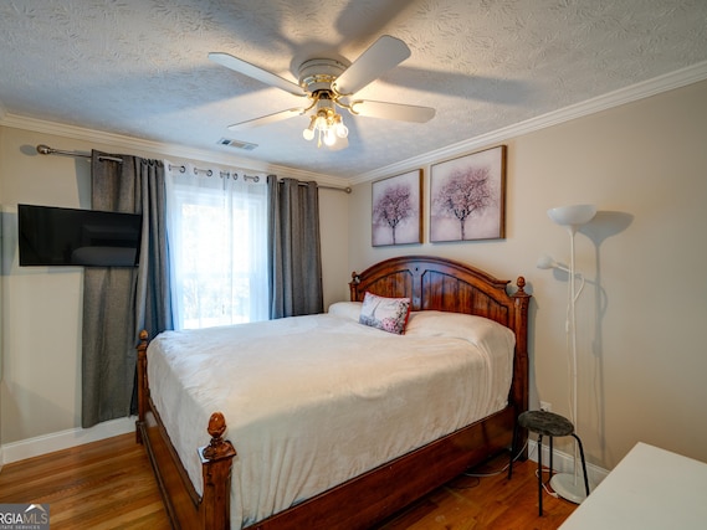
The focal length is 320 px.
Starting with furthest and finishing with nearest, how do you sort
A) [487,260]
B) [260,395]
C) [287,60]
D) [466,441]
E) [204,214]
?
[204,214] → [487,260] → [466,441] → [287,60] → [260,395]

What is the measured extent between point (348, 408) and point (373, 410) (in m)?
0.15

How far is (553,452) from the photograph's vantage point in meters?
2.29

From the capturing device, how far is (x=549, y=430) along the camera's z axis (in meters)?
1.81

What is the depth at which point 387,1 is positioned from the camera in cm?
131

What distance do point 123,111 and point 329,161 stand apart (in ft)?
5.91

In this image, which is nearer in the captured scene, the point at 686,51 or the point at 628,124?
the point at 686,51

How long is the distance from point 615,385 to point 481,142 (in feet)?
6.81

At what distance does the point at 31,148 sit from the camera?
2626 mm

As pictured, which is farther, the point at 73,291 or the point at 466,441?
the point at 73,291

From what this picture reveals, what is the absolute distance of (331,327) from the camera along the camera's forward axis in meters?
2.95

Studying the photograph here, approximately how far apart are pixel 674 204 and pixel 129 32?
301cm

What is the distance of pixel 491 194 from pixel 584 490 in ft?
7.07

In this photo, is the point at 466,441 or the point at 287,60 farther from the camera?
the point at 466,441

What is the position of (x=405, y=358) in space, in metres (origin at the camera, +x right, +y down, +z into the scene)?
(0.33, 0.58, 2.01)

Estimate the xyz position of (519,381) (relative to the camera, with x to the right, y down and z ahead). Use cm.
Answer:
(127, 89, 241)

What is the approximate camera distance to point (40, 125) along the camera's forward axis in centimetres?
262

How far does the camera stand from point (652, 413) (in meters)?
1.88

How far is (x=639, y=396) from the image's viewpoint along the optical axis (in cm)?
193

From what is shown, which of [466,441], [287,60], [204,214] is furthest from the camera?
[204,214]

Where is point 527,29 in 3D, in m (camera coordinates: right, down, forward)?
(0.80, -1.08, 1.45)

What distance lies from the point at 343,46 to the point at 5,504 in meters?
3.15

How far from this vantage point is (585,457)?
2.15 metres
